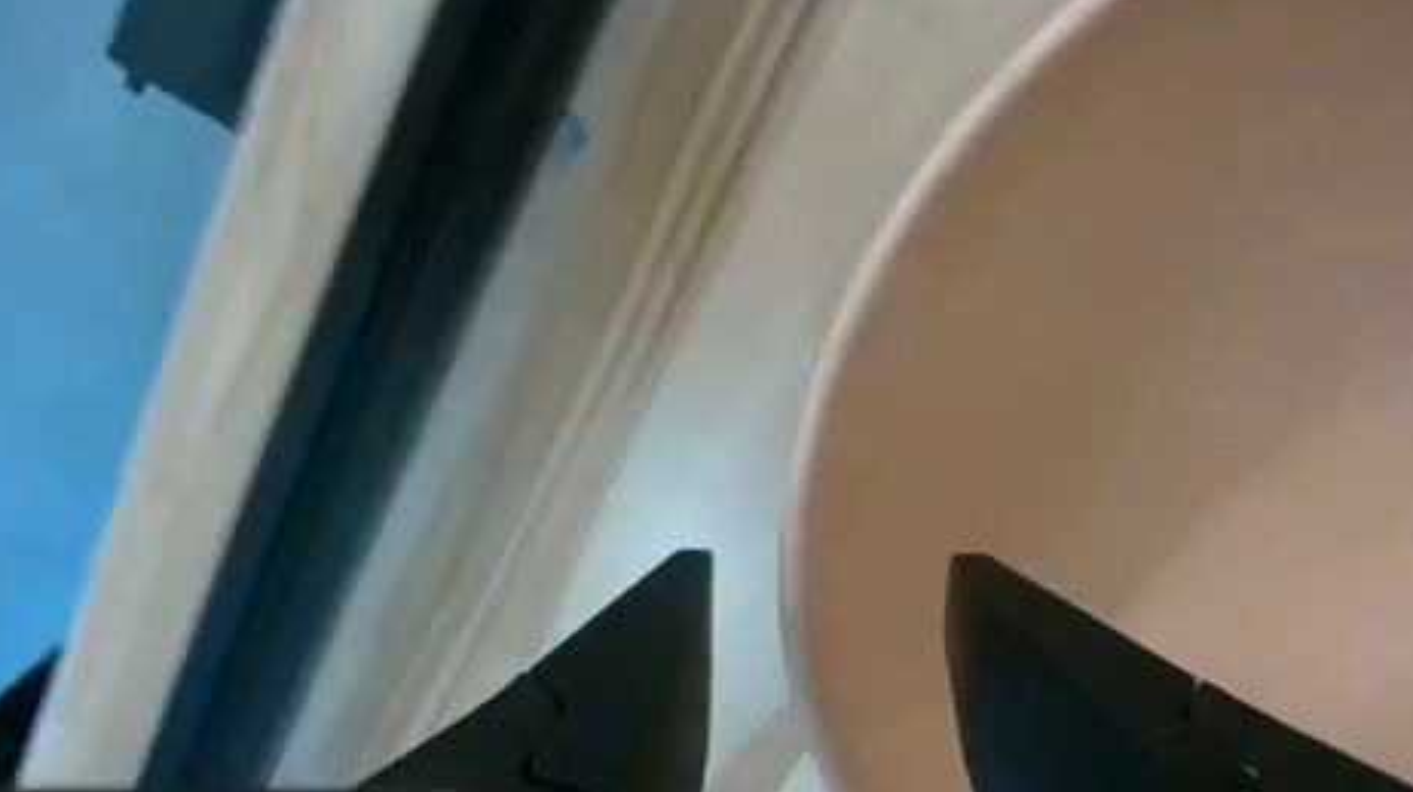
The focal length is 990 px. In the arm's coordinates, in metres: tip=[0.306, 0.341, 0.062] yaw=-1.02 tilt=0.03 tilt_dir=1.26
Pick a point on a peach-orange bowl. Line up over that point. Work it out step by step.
Peach-orange bowl: pixel (1276, 365)
Where the gripper would land: (848, 603)
Gap right in the picture ~ 0.068 m
Gap up in the picture ~ 0.013 m
Picture right, in the arm's axes = (cos(yaw), sin(yaw)) = (cos(-1.02), sin(-1.02)) = (0.523, -0.852)
Picture up, in the arm's axes = (-sin(yaw), cos(yaw)) = (0.852, 0.523)
Move = gap right * picture right + gap up * picture up = 0.068 * (0.523, -0.852) + 0.013 * (0.852, 0.523) = (0.047, -0.051) m
Target = tip + move = (0.306, 0.341) + (0.047, -0.051) = (0.353, 0.290) m
Length of the move = sqrt(0.047**2 + (-0.051)**2) = 0.069 m
Lined up to begin with (within 0.02 m)? 0.069 >= 0.02, so no
